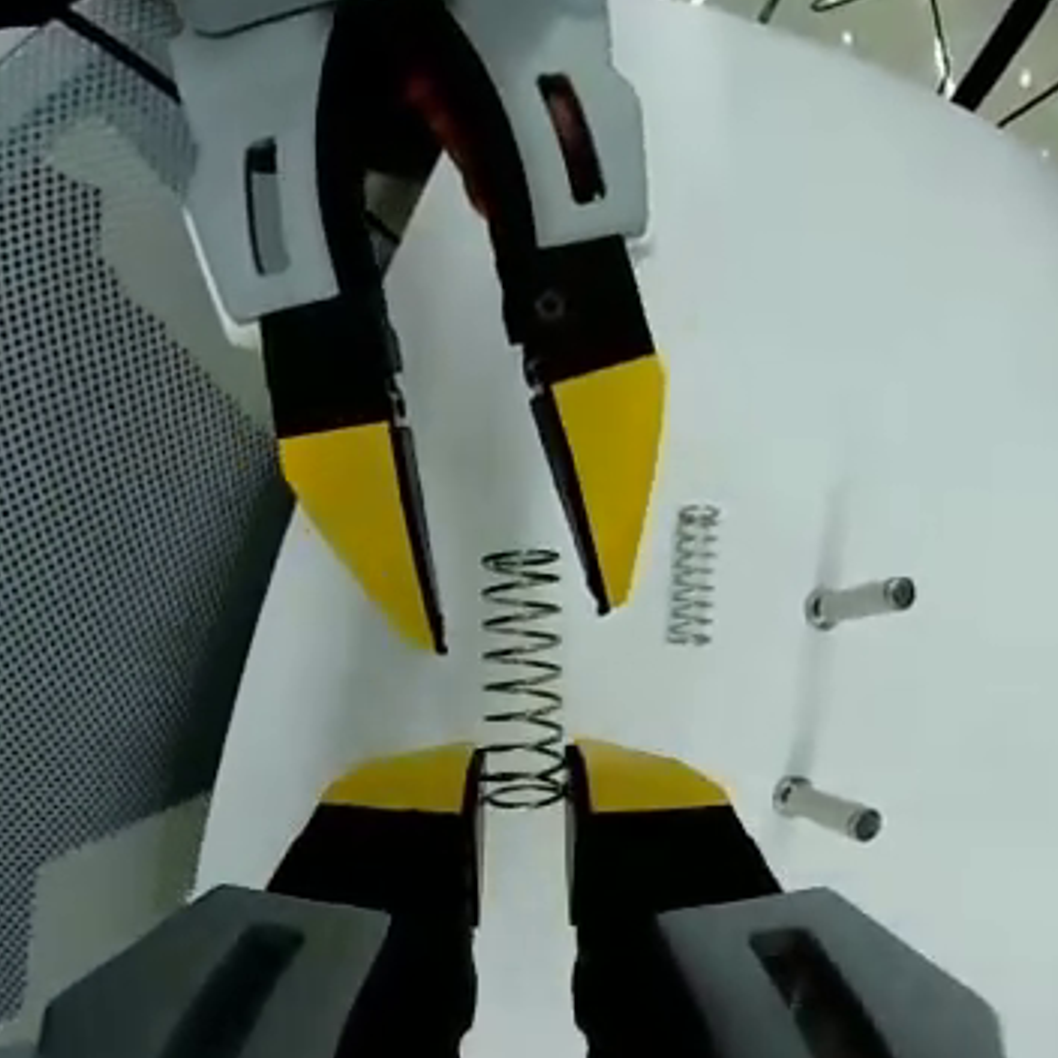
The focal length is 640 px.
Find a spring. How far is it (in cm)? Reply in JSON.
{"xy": [695, 539], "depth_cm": 23.8}
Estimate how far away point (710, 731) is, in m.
0.216
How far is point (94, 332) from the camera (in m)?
0.177
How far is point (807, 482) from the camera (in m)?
0.246
